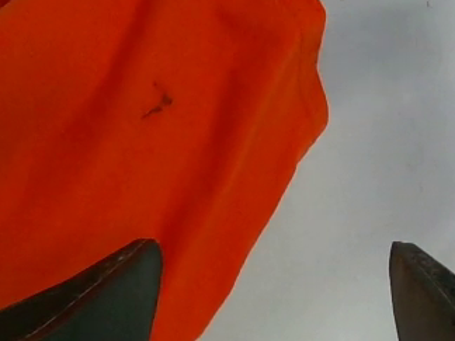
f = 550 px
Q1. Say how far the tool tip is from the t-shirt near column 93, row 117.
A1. 0.108 m

